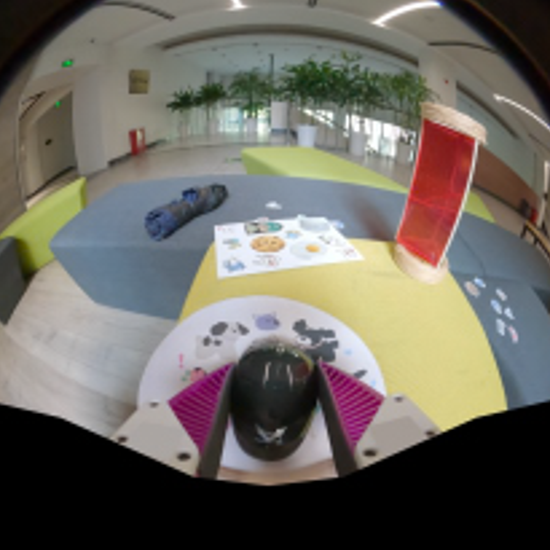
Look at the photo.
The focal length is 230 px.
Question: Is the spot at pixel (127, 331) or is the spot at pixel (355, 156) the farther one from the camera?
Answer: the spot at pixel (355, 156)

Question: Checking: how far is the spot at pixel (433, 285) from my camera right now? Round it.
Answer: 29 cm

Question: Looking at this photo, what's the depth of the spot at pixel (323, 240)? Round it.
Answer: 37 cm

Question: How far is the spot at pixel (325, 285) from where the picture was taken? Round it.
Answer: 29 cm

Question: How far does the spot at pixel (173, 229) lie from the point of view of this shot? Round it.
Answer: 46 cm

